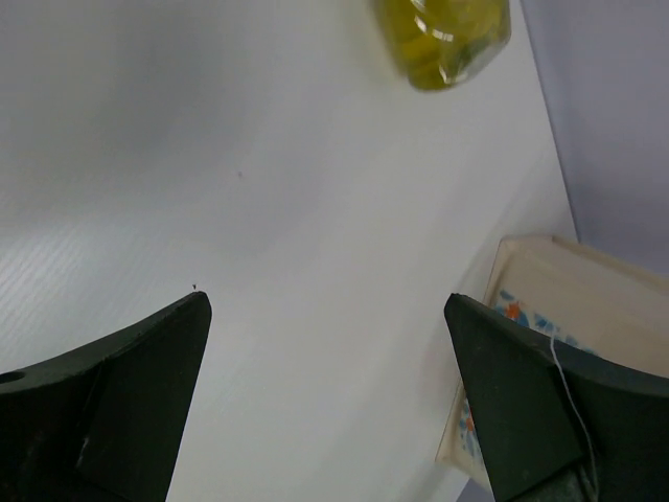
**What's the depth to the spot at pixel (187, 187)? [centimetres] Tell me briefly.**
The estimated depth of the spot at pixel (187, 187) from the camera is 21.8 cm.

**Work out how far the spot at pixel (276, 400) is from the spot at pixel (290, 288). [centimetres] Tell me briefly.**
distance from the spot at pixel (276, 400) to the spot at pixel (290, 288) is roughly 9.5 cm

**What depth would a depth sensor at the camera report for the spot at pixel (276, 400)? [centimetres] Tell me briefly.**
From the lens, the spot at pixel (276, 400) is about 31.6 cm away.

